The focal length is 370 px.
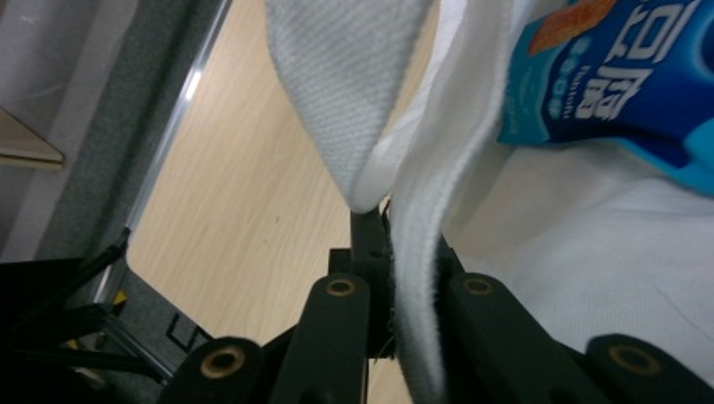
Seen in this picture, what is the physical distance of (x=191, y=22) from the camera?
1509mm

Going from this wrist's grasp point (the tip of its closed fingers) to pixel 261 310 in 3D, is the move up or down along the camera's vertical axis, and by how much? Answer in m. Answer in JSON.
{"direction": "down", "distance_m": 0.134}

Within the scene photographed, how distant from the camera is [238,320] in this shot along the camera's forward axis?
0.488 meters

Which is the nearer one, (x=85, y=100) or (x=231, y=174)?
(x=231, y=174)

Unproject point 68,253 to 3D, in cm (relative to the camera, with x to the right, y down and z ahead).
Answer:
(-134.3, 23.7, 168.4)

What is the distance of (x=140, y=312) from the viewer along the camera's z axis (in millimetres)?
1496

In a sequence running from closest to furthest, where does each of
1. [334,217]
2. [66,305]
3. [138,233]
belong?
[334,217]
[138,233]
[66,305]

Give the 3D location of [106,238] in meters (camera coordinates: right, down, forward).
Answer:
(-1.126, 0.161, 1.633)

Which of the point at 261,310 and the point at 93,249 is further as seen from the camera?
the point at 93,249

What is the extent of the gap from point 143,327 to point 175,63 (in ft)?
3.628

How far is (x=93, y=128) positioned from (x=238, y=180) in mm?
1610

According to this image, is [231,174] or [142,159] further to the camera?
[142,159]

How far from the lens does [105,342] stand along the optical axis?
152.9 centimetres

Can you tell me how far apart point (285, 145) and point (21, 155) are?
175.9 centimetres

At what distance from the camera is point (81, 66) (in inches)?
67.45

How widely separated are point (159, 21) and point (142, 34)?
0.346 feet

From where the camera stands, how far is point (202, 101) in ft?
1.703

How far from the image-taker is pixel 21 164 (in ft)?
5.197

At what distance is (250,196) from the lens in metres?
0.487

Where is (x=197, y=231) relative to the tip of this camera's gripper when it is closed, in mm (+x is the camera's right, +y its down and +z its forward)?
(-234, 34, 401)

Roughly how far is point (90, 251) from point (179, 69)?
0.924 metres

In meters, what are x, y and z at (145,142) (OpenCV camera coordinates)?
(-0.917, -0.261, 1.575)

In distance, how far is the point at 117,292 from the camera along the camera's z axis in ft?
5.054

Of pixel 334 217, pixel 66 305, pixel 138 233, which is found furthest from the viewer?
pixel 66 305

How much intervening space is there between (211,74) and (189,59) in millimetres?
1180

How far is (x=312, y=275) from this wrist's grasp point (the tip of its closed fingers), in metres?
0.356
